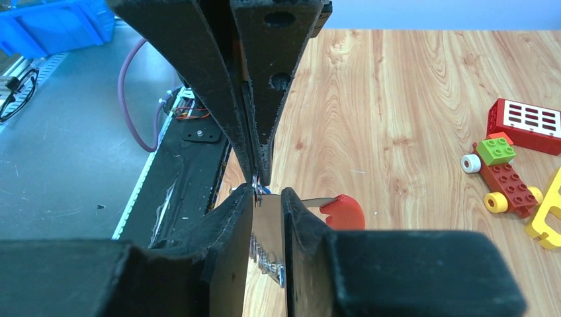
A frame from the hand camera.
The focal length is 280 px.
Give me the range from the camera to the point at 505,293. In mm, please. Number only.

30

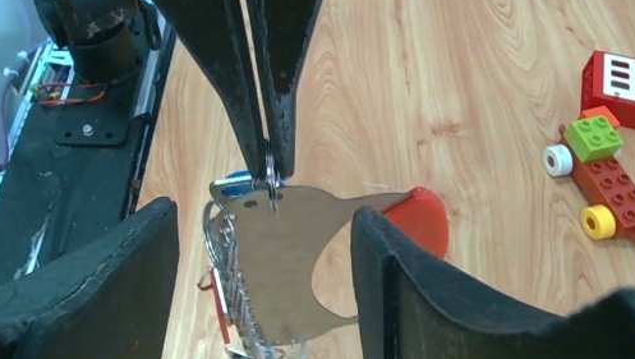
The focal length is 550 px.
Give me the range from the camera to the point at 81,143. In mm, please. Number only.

510

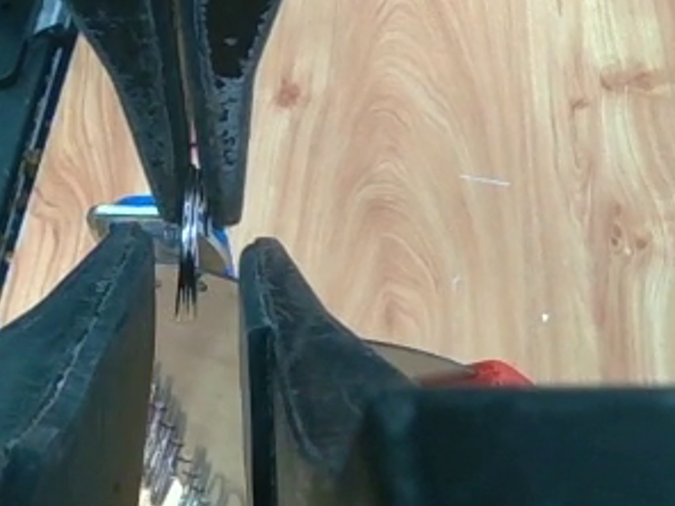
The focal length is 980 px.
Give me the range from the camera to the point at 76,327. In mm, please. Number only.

102

